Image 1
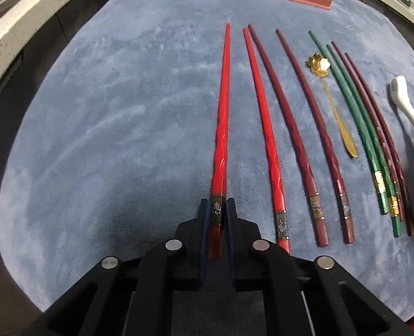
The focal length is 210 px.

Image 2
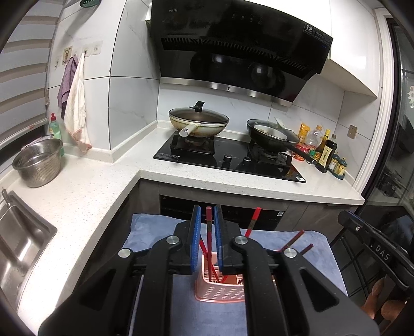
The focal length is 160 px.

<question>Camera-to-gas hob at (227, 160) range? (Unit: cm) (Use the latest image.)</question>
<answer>about 72.4 cm</answer>
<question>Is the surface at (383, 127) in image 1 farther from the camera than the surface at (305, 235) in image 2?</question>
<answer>no</answer>
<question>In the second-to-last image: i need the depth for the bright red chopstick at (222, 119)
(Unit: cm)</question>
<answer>about 15.5 cm</answer>
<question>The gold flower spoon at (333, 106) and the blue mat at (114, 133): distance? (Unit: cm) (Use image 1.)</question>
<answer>about 19.7 cm</answer>
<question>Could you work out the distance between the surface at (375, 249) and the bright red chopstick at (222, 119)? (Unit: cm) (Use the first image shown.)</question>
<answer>about 17.0 cm</answer>
